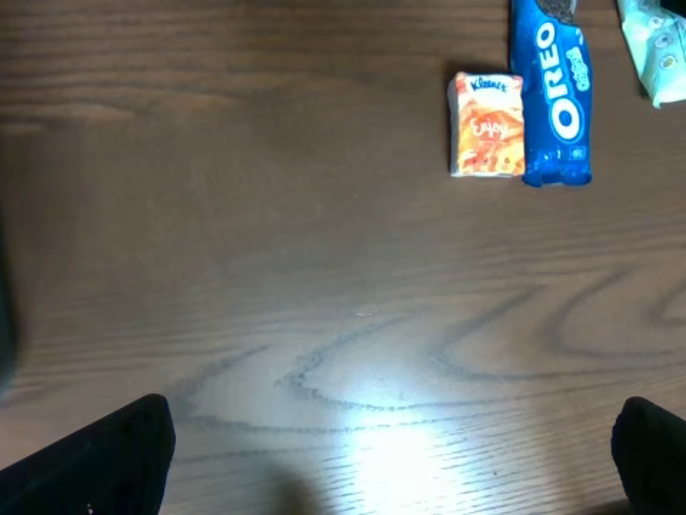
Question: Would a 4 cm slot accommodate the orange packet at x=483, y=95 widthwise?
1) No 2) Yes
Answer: 1

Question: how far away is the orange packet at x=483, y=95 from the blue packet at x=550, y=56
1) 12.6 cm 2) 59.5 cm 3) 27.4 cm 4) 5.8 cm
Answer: 4

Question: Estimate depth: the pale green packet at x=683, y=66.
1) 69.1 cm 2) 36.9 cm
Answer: 2

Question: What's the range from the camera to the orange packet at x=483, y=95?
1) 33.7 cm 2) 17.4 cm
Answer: 1

